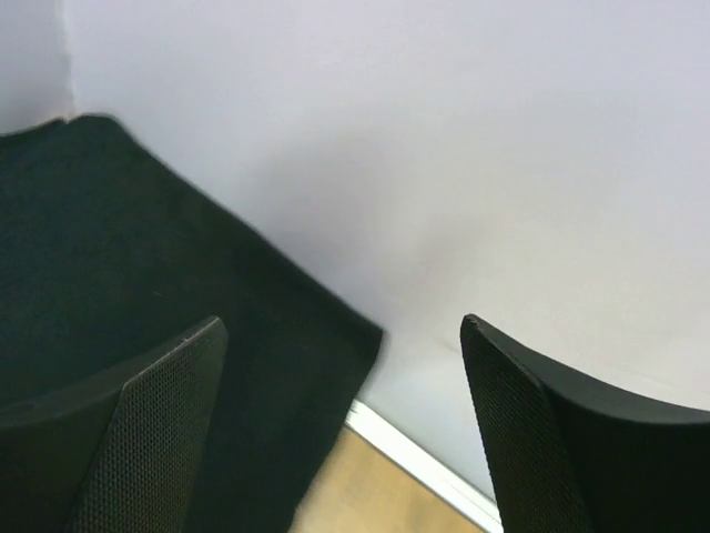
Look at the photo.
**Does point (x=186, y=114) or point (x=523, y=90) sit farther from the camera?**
point (x=186, y=114)

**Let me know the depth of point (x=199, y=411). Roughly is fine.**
13 centimeters

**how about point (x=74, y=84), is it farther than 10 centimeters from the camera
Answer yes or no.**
yes

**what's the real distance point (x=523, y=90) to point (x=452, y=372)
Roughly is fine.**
17 centimeters

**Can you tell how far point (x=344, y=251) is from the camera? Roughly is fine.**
23 centimeters

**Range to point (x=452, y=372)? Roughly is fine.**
26 centimeters

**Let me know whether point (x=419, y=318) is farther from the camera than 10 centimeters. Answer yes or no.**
yes

